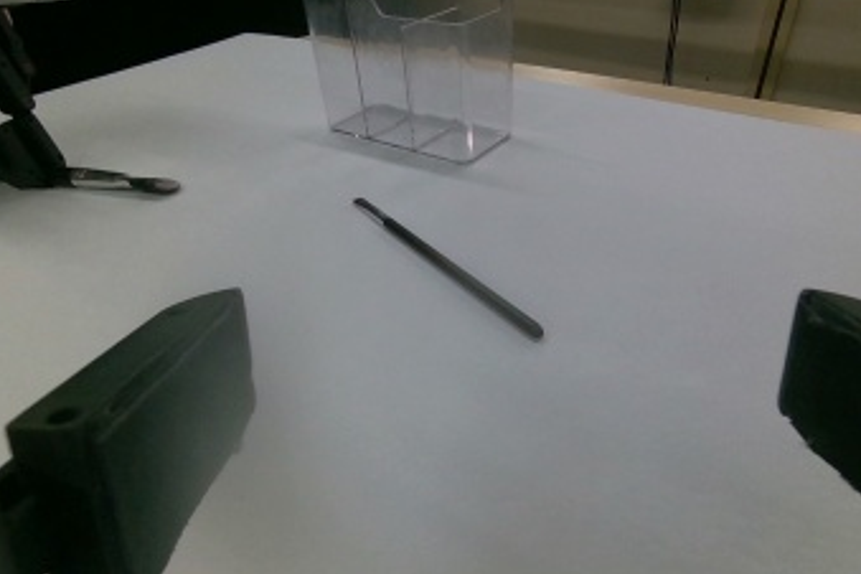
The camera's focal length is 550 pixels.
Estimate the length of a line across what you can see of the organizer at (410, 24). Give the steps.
Physical size ≈ 13.0 cm
Edges: (318, 64), (509, 64)
Size in pixels = 509 - 318 = 191 px
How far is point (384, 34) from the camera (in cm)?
32.6
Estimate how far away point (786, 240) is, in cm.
26.8
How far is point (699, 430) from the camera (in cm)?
18.3
